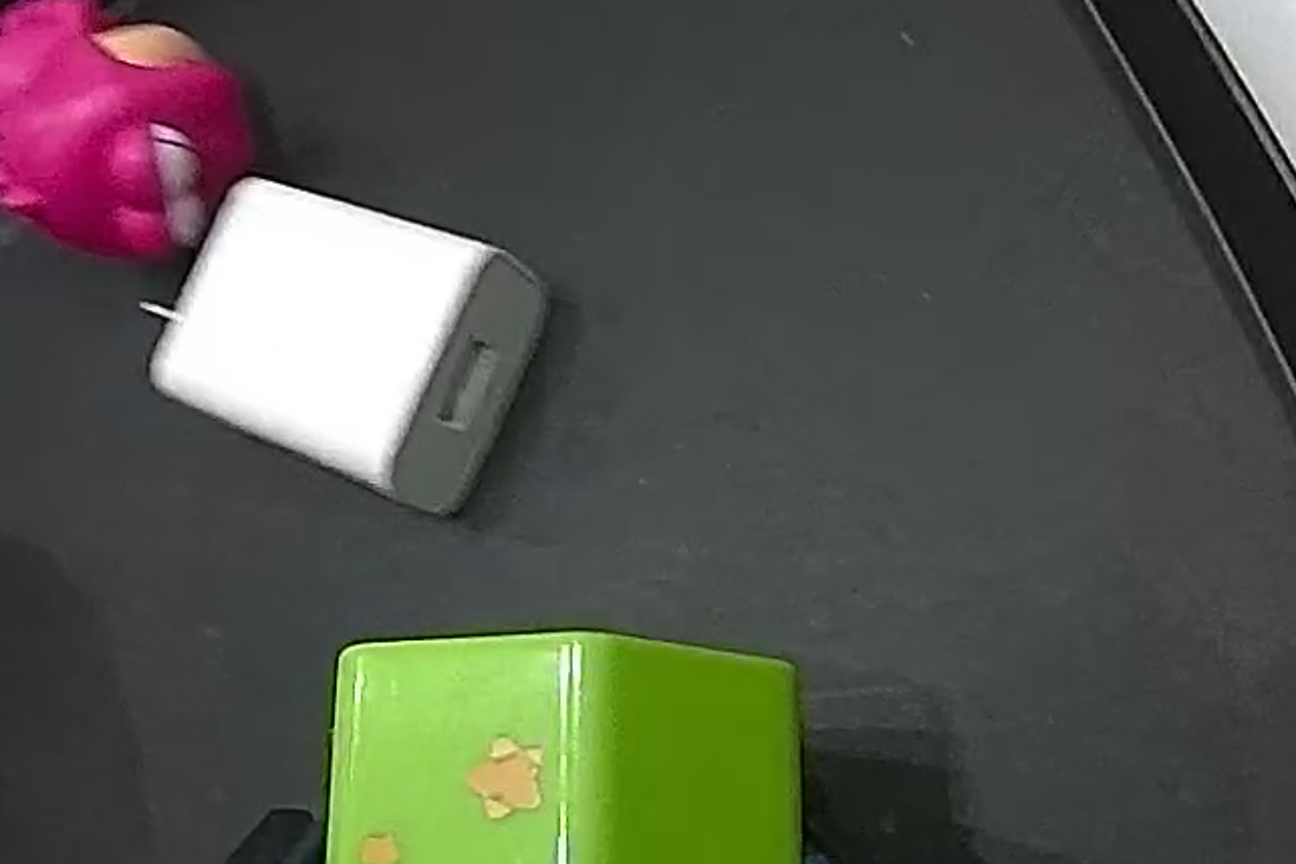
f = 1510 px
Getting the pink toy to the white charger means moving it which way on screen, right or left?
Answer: right
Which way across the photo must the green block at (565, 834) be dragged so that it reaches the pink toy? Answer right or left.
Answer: left
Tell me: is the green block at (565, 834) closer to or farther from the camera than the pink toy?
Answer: closer
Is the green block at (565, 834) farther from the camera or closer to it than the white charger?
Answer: closer
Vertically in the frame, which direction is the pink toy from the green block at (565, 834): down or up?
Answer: up
